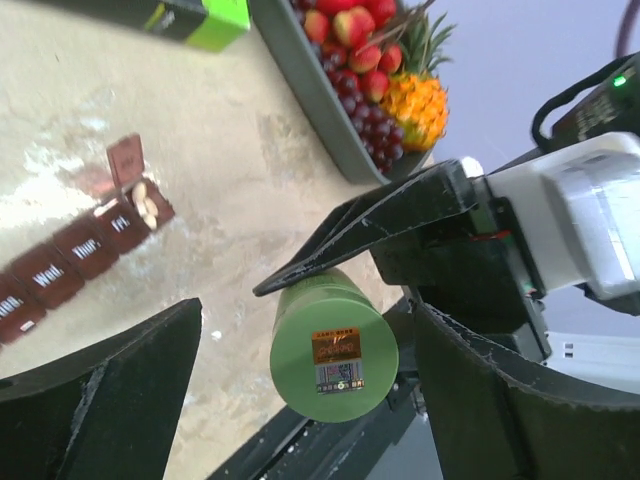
distance camera pixel (x=474, y=210)
17.5 cm
Measure pixel (x=525, y=56) to pixel (x=172, y=411), straight line.
72.1 cm
What is the depth value of pixel (x=198, y=91)?
37.1 cm
Nearer to camera: pixel (x=497, y=282), or pixel (x=172, y=411)?
pixel (x=172, y=411)
Estimate the camera's range to pixel (x=297, y=259).
22.1 cm
Checking: how far is pixel (x=65, y=230) from my camera right now?
26.0 cm
